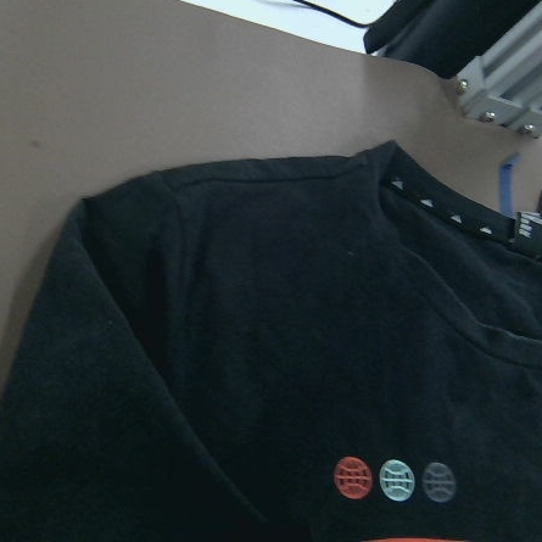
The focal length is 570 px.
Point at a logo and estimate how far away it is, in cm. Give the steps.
Pixel: (353, 478)
Edge pixels: (353, 457), (353, 498)
Span in pixels = 498 - 457 = 41 px
True span ~ 1.7 cm
Distance = focal length * true span / span in pixels = 570 * 1.7 / 41 = 23.6 cm
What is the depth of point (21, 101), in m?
0.270
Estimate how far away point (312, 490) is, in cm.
24.5
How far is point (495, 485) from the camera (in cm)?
27.5
